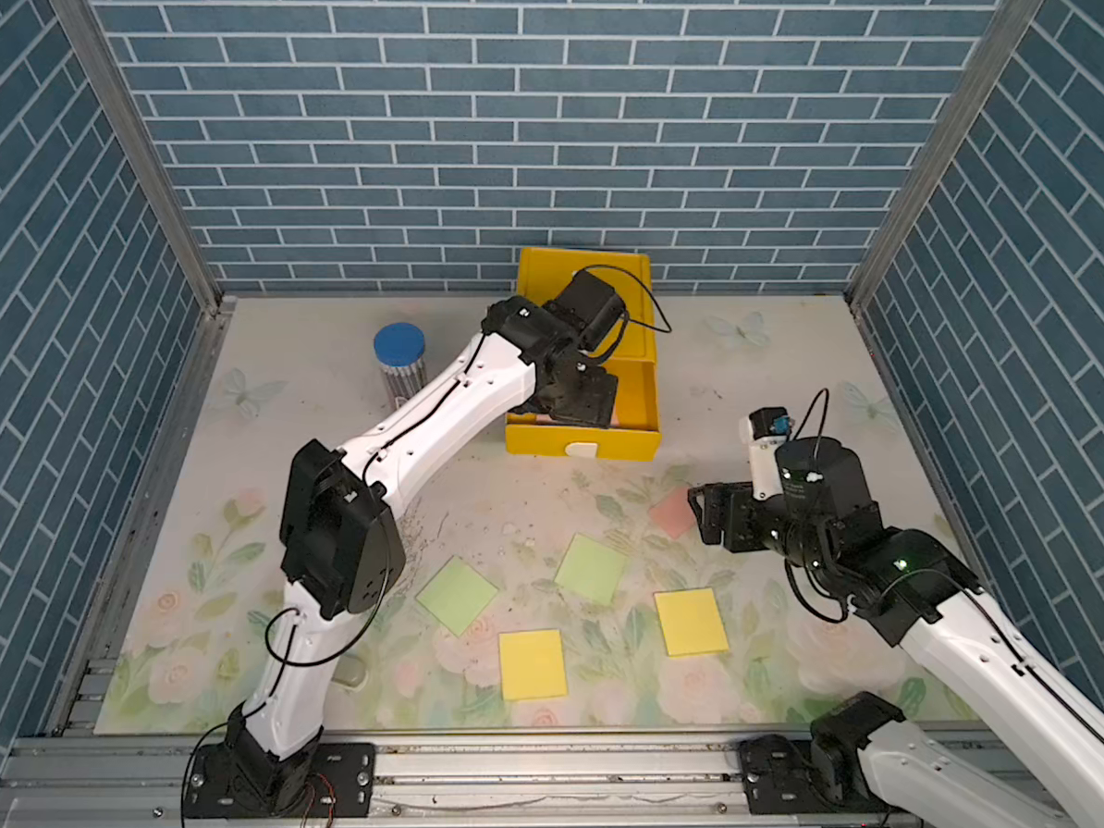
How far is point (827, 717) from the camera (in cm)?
68.8
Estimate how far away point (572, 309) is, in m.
0.685
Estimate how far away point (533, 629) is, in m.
0.861
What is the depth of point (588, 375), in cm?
78.4
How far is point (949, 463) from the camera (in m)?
1.040
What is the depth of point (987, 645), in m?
0.489
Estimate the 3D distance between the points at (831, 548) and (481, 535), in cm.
49.0
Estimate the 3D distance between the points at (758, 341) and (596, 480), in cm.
41.1
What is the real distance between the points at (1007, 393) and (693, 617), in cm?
51.5
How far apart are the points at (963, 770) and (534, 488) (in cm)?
56.6
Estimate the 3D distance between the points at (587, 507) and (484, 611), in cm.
20.7
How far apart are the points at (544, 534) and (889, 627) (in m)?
0.482
